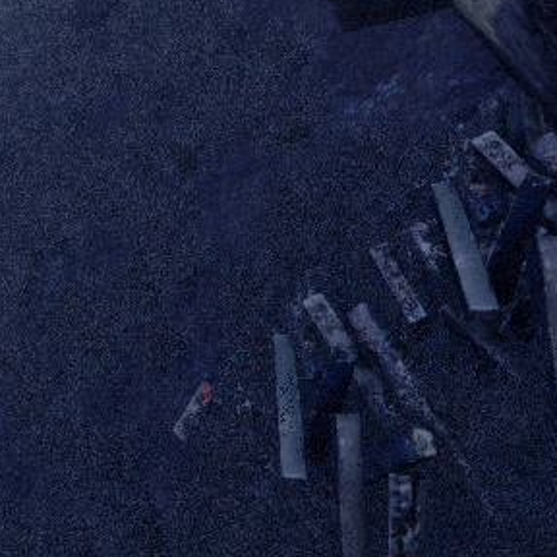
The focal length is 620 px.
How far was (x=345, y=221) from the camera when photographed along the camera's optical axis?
610 centimetres

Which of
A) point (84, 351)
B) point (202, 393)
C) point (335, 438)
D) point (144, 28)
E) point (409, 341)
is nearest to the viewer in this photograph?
point (335, 438)

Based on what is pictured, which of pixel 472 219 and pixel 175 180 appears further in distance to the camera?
pixel 175 180

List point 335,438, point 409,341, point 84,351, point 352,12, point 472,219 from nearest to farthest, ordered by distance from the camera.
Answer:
point 335,438
point 409,341
point 472,219
point 84,351
point 352,12

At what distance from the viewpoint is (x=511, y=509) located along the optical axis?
448 centimetres

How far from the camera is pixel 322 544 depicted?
5087 millimetres

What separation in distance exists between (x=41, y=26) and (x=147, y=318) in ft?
29.5

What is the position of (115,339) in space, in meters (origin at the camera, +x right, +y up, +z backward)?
(-1.97, -0.71, -7.33)

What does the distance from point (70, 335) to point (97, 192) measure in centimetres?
222

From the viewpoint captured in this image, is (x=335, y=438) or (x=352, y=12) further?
(x=352, y=12)

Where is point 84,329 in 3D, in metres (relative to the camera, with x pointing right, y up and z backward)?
(-2.36, -0.61, -7.33)

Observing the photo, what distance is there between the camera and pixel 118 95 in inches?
396

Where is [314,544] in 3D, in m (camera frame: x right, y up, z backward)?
(0.21, -1.95, -5.09)

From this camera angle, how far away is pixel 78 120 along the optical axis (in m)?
10.1

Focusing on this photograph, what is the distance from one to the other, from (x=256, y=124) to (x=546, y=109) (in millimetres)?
3171

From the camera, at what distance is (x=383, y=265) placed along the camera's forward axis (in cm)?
541

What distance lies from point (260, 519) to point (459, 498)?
59.8 inches

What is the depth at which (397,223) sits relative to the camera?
19.2ft

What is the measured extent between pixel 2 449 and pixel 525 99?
275 inches

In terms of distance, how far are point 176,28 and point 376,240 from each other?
6.03 metres

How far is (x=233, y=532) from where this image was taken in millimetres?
5227

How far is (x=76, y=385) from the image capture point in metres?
6.86
